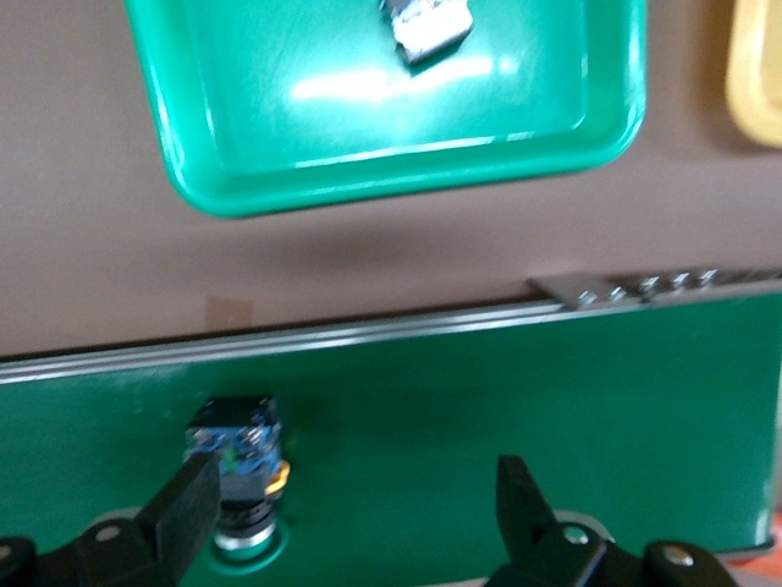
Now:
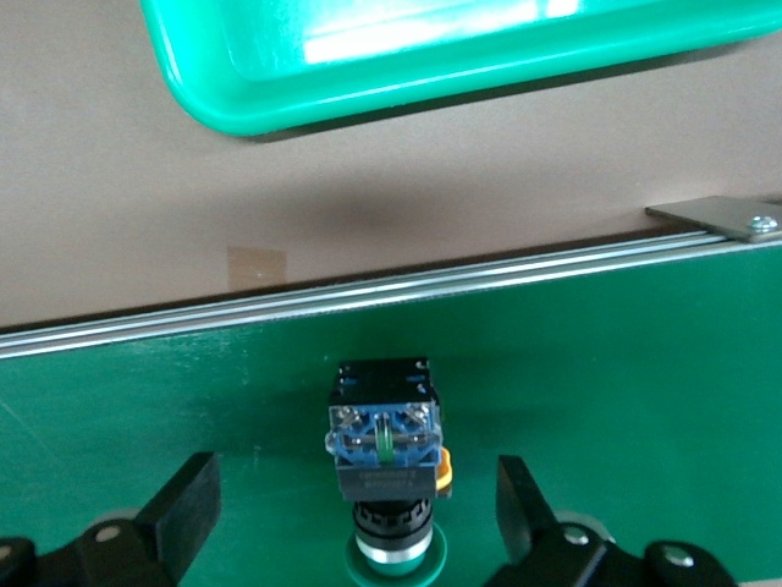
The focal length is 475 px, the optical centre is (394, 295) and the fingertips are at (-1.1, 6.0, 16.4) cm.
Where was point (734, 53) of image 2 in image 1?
[583, 174]
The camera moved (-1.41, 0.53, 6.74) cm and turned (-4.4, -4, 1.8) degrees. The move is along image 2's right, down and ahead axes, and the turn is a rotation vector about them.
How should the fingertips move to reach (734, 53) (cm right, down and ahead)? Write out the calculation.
Match in image 1: (583, 174)
Lens distortion: small
With the camera's turn undone = (583, 174) rotated by (4.4, 4, -1.8) degrees = (623, 123)
Disparity in x = 623 − 734 = -111 px
Pixels from centre = 623 − 394 = 229 px
Depth = (focal length × move right − pixels from centre × move ahead) / disparity = (475 × (-1.41) − 229 × 6.74) / (-111) = (-669.75 − 1543.46) / (-111) = -2213.21 / (-111) = 19.9 cm
Right of the camera ≈ 14.5 cm
Down from the camera ≈ -10.3 cm
Offset = (right, down, depth) − fingertips = (14.5, -10.3, 19.9) − (-1.1, 6.0, 16.4) = (15.6, -16.3, 3.5) cm
If I closed now, would that point be between the fingertips? no
